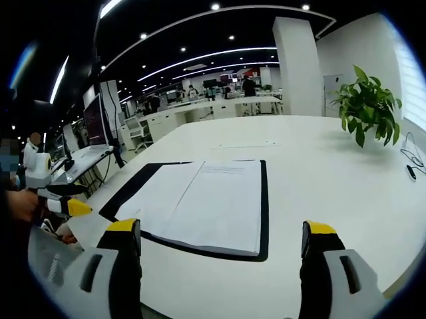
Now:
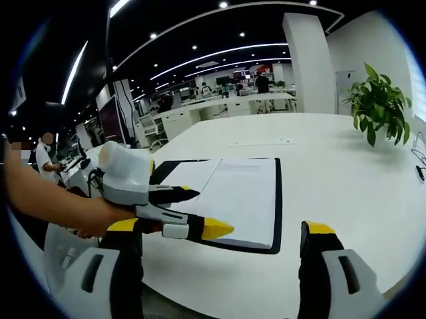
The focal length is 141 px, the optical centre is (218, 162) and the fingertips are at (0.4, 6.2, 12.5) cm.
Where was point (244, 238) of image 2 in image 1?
[229, 246]
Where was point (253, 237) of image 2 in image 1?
[239, 244]
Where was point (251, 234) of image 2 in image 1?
[236, 241]
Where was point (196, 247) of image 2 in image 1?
[179, 255]
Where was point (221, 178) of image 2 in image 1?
[205, 181]
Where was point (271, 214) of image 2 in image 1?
[256, 220]
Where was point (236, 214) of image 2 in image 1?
[221, 219]
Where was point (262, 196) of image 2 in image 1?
[247, 200]
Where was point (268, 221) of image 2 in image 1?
[254, 227]
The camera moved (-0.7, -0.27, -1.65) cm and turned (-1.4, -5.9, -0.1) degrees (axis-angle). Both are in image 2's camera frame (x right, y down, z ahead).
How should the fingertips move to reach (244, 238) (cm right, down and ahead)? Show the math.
In image 1: (229, 246)
Lens distortion: too large to triangulate
Depth by eye ≈ 21.7 cm
Right of the camera ≈ 4.5 cm
Down from the camera ≈ 13.3 cm
From the fingertips = (right, down, depth) - fingertips = (4.5, 13.3, 21.7) - (0.4, 6.2, 12.5) = (4.1, 7.1, 9.2) cm
Would the fingertips close on that exact spot? no
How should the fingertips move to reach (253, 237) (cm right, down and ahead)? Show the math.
In image 1: (239, 244)
Lens distortion: too large to triangulate
Depth by eye ≈ 21.4 cm
Right of the camera ≈ 6.1 cm
Down from the camera ≈ 13.0 cm
From the fingertips = (right, down, depth) - fingertips = (6.1, 13.0, 21.4) - (0.4, 6.2, 12.5) = (5.7, 6.8, 8.9) cm
Would the fingertips close on that exact spot? no
